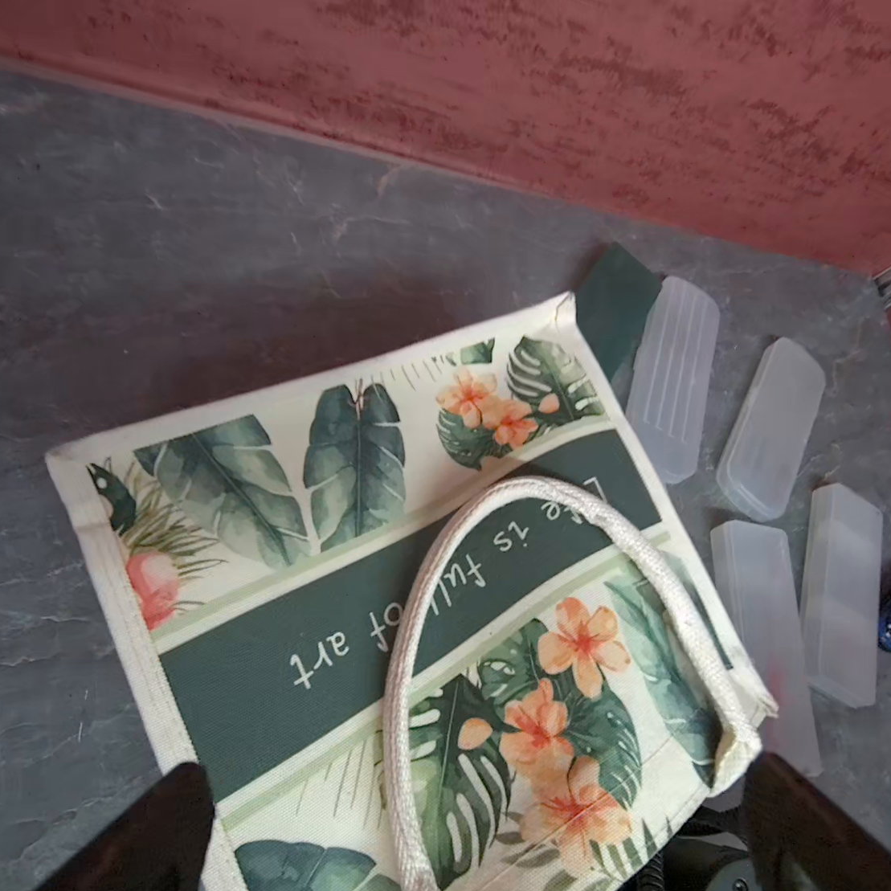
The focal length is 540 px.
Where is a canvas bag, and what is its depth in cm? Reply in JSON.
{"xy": [261, 510], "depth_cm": 25.9}
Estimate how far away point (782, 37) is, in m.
0.463
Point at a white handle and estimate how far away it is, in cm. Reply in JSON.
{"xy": [406, 821], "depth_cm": 22.4}
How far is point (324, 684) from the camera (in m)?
0.241
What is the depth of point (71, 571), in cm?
32.6
